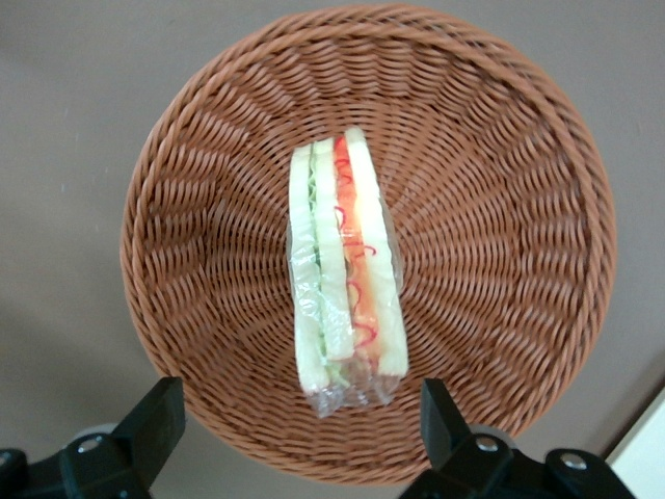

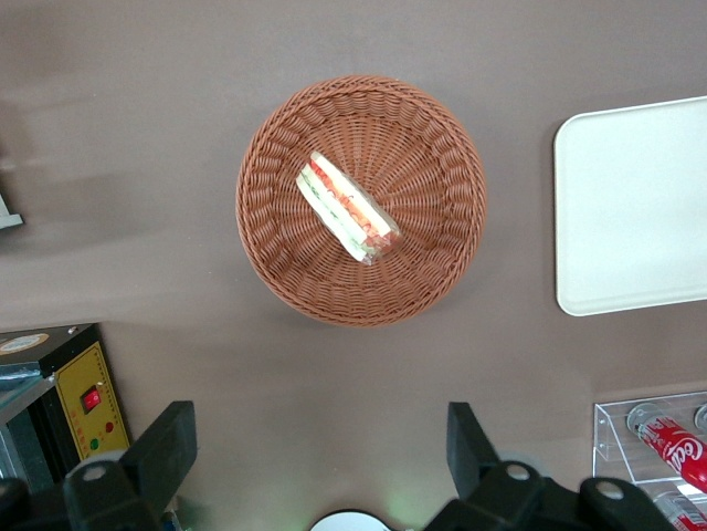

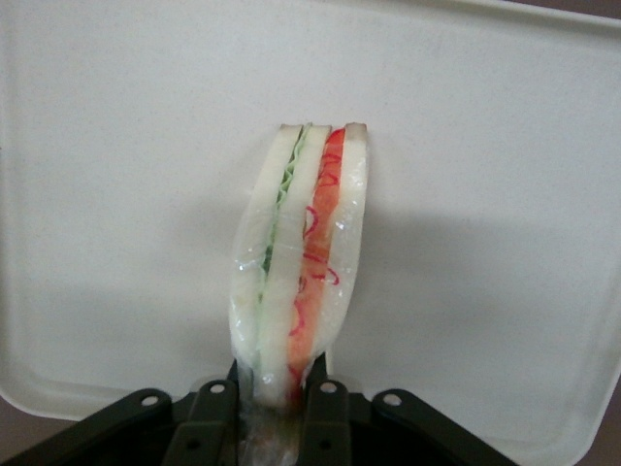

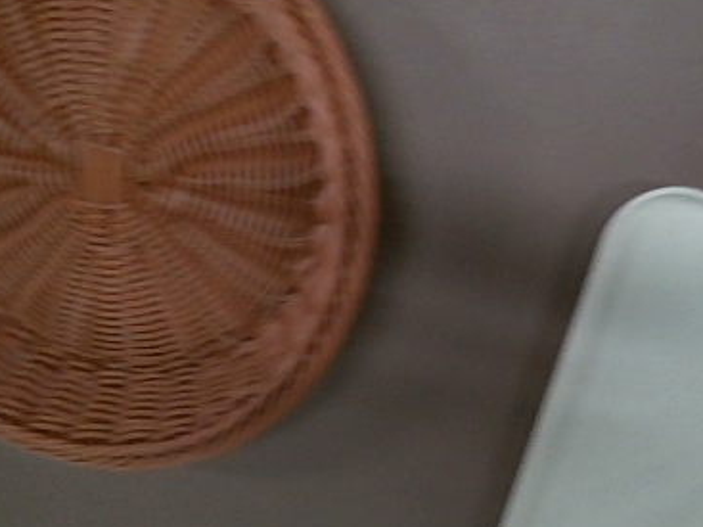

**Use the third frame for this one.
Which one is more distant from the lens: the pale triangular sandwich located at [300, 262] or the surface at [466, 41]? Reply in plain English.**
The surface at [466, 41], it's more distant.

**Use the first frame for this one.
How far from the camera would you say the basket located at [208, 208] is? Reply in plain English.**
The depth is 0.277 m.

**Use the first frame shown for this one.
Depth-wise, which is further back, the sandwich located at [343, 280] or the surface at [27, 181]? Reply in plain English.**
The surface at [27, 181].

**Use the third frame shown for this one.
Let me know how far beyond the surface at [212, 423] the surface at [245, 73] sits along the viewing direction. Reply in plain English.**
0.100 m more distance.

